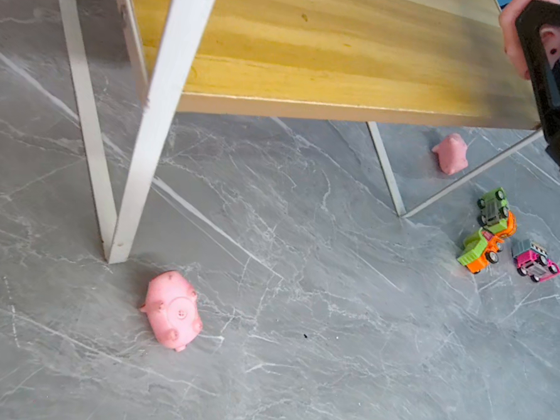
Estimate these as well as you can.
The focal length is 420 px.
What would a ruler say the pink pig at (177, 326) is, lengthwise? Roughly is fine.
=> 4 cm
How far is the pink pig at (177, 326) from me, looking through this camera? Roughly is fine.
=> 27 cm
